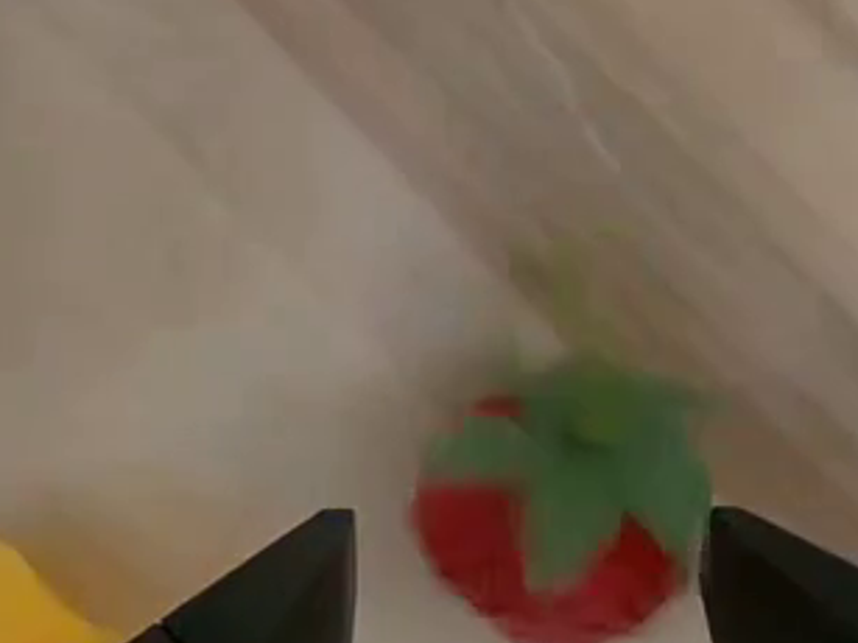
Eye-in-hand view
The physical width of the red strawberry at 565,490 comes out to 3.6 cm.
